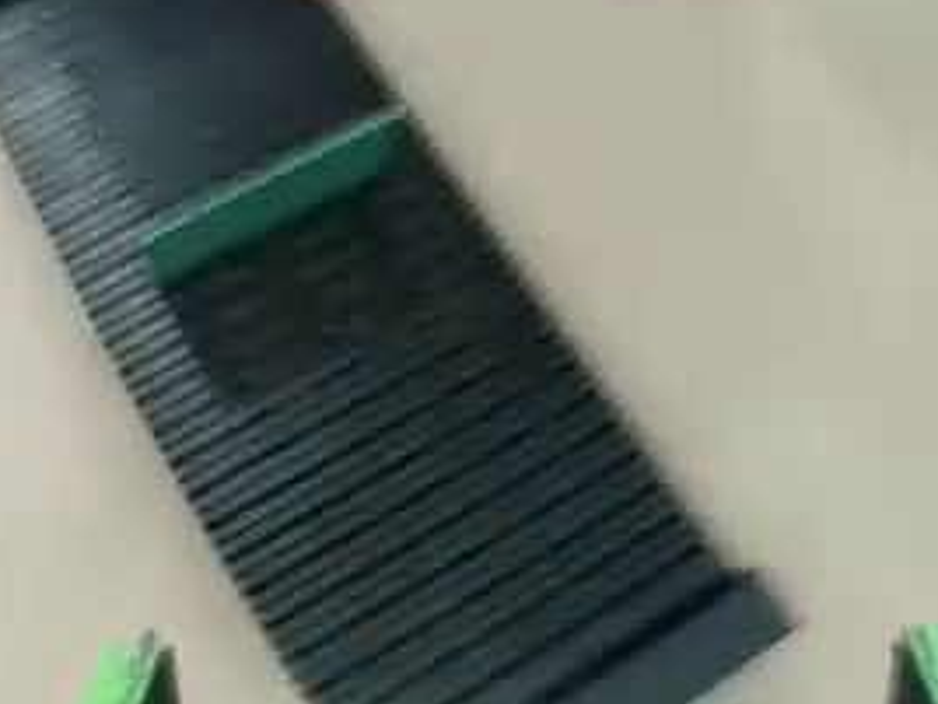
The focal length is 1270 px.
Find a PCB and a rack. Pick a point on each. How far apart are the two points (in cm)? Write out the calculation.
PCB: pixel (281, 190), depth ≈ 52.8 cm
Rack: pixel (442, 534), depth ≈ 50.5 cm
Difference across the image ≈ 15.7 cm
Depth difference = 52.8 − 50.5 = 2.3 cm
Total distance = √(difference across the image² + depth difference²) = √(15.7² + 2.3²) = 15.9 cm
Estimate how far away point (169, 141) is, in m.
0.568
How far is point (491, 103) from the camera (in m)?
0.617
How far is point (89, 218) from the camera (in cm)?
54.9
